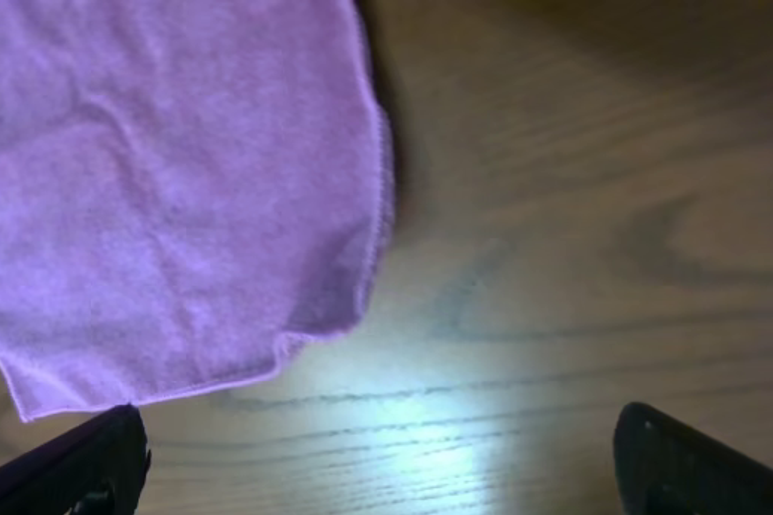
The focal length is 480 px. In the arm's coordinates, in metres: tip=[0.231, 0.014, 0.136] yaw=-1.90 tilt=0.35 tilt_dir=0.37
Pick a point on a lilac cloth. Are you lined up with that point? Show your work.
Lilac cloth: pixel (146, 140)
Where the gripper would land: (443, 287)
Error right in the picture: about -0.161 m
Error up in the picture: about 0.073 m
Picture right, in the arm's axes = (cos(yaw), sin(yaw)) = (cos(-1.90), sin(-1.90)) = (-0.323, -0.946)
Picture up, in the arm's axes = (-sin(yaw), cos(yaw)) = (0.946, -0.323)
Move = error right * picture right + error up * picture up = -0.161 * (-0.323, -0.946) + 0.073 * (0.946, -0.323) = (0.121, 0.129) m
Target = tip + move = (0.231, 0.014) + (0.121, 0.129) = (0.352, 0.143) m
Length of the move = sqrt(0.121^2 + 0.129^2) = 0.177 m
Lined up (within 0.02 m)? 0.177 >= 0.02, so no
